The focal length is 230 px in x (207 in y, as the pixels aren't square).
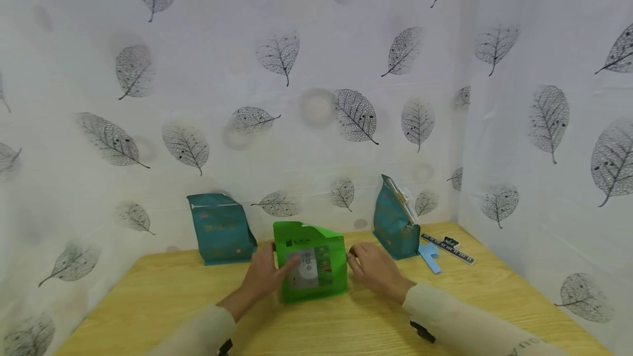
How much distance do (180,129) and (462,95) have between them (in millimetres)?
722

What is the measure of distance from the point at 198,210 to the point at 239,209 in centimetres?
10.3

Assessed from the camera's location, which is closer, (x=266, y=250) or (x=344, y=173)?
(x=266, y=250)

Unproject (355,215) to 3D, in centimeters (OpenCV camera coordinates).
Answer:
(11.7, 12.7, 71.8)

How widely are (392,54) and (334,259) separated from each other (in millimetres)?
525

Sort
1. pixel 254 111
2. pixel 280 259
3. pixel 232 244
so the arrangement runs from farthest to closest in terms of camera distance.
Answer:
1. pixel 232 244
2. pixel 254 111
3. pixel 280 259

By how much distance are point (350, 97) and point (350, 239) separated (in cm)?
44.4

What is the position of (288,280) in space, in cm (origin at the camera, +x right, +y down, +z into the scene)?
(-6.1, 24.3, 49.8)

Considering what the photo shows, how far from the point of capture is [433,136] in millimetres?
633

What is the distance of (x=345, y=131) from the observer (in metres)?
0.589

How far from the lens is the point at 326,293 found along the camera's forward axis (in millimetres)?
516

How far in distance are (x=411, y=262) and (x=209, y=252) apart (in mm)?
538

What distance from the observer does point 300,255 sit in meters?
0.499

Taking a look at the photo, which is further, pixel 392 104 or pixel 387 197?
pixel 387 197

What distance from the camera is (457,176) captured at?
0.723m

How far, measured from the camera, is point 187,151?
0.577 m

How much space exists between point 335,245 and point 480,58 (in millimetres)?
563

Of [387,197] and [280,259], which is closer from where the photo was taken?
[280,259]

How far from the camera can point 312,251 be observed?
0.506 metres

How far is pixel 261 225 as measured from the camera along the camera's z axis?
691mm

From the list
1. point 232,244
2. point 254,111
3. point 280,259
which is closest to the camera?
point 280,259

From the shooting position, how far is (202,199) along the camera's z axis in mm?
603

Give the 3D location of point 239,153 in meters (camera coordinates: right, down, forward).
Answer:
(-0.194, -0.069, 0.586)
